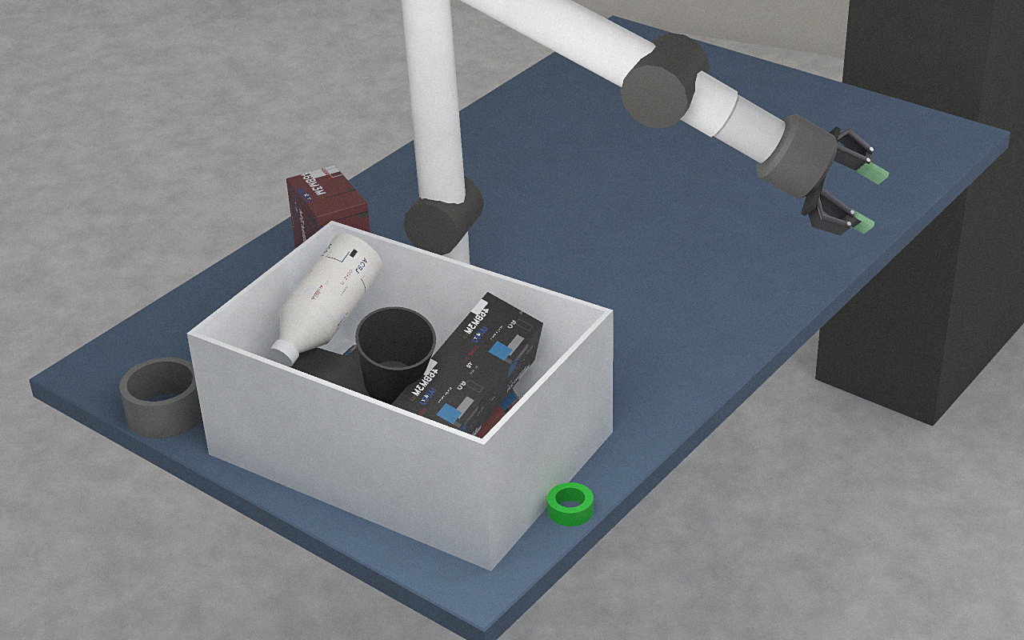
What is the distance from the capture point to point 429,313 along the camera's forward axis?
1.95 meters

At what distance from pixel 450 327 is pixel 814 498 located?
1.25 meters

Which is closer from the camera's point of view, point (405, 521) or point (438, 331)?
point (405, 521)

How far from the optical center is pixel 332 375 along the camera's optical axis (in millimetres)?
1811

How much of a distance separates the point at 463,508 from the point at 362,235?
404mm

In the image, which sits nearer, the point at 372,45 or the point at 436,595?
the point at 436,595

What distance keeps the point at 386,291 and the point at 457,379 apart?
0.849 feet

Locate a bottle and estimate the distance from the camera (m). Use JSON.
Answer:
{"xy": [326, 297], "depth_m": 1.814}

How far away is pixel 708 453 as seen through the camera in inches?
121.87

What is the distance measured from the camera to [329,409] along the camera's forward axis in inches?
67.79

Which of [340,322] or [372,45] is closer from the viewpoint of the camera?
[340,322]

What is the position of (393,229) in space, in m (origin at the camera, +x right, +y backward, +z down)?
(-0.162, -2.264, -0.124)

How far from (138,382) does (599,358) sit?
21.87 inches

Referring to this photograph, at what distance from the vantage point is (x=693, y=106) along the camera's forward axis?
168.2 cm

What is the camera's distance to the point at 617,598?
9.173 feet

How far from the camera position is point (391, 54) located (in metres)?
4.50

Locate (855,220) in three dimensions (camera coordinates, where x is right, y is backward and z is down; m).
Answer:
(0.356, -1.717, -0.103)

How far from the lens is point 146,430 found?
1908 millimetres
